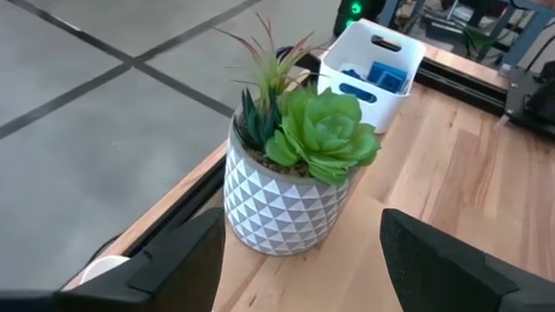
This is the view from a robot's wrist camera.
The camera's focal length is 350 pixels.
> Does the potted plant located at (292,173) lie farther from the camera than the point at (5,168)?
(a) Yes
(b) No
b
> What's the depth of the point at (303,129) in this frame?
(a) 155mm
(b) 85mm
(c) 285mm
c
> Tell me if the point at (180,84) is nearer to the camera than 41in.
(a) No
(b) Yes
a
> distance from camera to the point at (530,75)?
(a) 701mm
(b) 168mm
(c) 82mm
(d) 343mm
a
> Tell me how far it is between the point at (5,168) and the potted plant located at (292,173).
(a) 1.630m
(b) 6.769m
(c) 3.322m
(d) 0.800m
a
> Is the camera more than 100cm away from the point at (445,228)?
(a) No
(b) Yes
a
